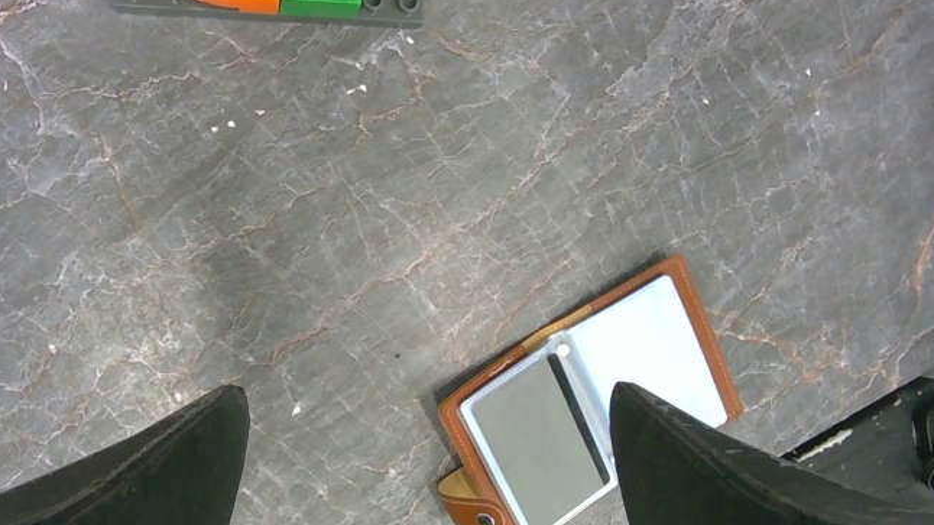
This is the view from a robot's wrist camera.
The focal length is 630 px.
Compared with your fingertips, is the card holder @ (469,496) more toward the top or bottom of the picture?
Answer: The card holder @ (469,496) is nearer the bottom of the picture than the fingertips.
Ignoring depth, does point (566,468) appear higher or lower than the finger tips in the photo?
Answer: In the photo, point (566,468) appears lower than the finger tips.
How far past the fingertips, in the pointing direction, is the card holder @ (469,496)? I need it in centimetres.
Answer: About 5.2 centimetres, forward only.
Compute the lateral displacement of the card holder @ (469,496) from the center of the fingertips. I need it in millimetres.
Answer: My estimate is 20 millimetres to the right.
